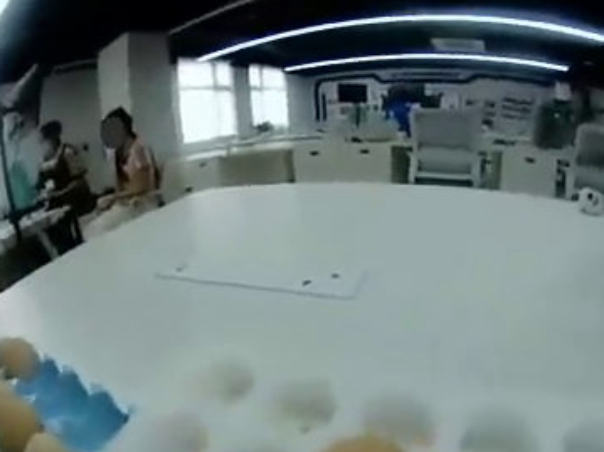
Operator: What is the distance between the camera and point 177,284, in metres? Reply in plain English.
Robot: Approximately 0.42 m.
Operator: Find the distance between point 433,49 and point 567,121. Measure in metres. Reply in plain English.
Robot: 3.93 m or so.
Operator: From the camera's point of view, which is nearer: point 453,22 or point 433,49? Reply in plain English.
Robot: Looks like point 453,22.
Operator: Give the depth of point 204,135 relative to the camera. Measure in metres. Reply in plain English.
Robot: 5.60 m from the camera.
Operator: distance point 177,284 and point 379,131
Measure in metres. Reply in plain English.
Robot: Roughly 2.46 m in a straight line.
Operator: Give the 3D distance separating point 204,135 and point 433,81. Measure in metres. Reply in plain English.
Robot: The distance is about 4.09 m.
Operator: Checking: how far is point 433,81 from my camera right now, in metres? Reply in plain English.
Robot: Roughly 5.86 m from the viewpoint.
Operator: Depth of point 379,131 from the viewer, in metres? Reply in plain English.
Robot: The depth is 2.63 m.
